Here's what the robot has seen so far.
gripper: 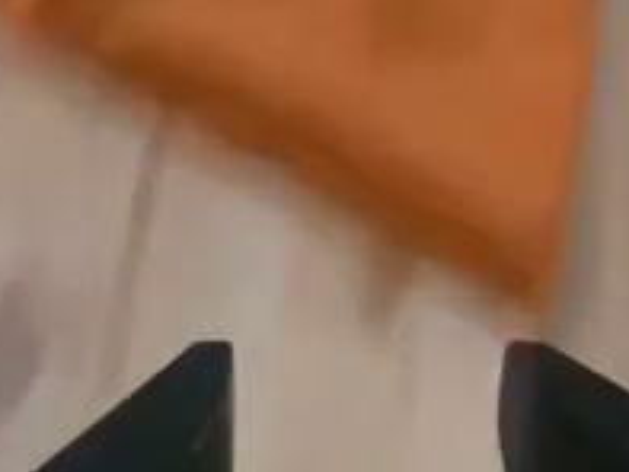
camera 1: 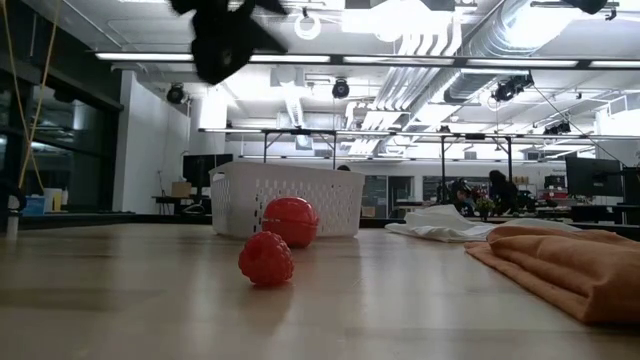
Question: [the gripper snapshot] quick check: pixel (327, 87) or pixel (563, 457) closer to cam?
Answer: pixel (563, 457)

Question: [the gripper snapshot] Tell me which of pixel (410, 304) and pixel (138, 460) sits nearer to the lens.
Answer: pixel (138, 460)

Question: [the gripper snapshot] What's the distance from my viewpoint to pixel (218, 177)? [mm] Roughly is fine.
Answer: 312

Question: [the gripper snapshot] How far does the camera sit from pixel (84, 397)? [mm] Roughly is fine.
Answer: 265

